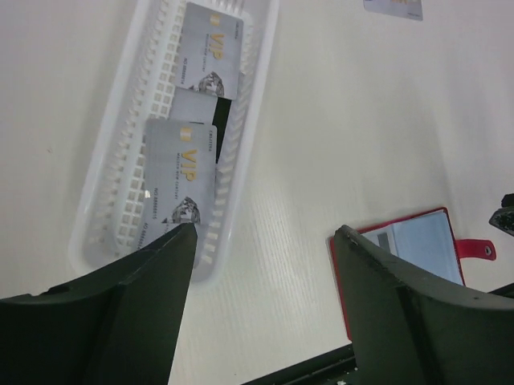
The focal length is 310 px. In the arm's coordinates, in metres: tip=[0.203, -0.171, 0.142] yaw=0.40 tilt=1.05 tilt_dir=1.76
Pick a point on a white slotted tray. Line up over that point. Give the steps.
White slotted tray: pixel (111, 204)
Where the gripper would land: (223, 235)
Offset right in the image: about -0.083 m
Offset up in the image: about 0.025 m
Image right, in the arm's axes = (cos(yaw), sin(yaw)) = (cos(0.40), sin(0.40)) = (0.921, 0.389)
Image up, in the arm's axes = (-sin(yaw), cos(yaw)) = (-0.389, 0.921)
Move = offset right * image right + offset up * image up = -0.083 * (0.921, 0.389) + 0.025 * (-0.389, 0.921) = (-0.086, -0.009) m
Target = tip + move = (0.203, -0.171) + (-0.086, -0.009) = (0.117, -0.180) m
Length of the move = sqrt((-0.086)^2 + (-0.009)^2) = 0.086 m
Lined up before moving (within 0.02 m)? 0.086 >= 0.02, so no
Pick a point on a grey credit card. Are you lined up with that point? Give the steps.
Grey credit card: pixel (211, 39)
Where the gripper would land: (223, 235)
Offset right in the image: about -0.008 m
Offset up in the image: about 0.176 m
Image right, in the arm's axes = (cos(yaw), sin(yaw)) = (cos(0.40), sin(0.40)) = (0.921, 0.389)
Image up, in the arm's axes = (-sin(yaw), cos(yaw)) = (-0.389, 0.921)
Move = offset right * image right + offset up * image up = -0.008 * (0.921, 0.389) + 0.176 * (-0.389, 0.921) = (-0.076, 0.159) m
Target = tip + move = (0.203, -0.171) + (-0.076, 0.159) = (0.127, -0.012) m
Length of the move = sqrt((-0.076)^2 + 0.159^2) = 0.176 m
Lined up (within 0.02 m)? 0.176 >= 0.02, so no
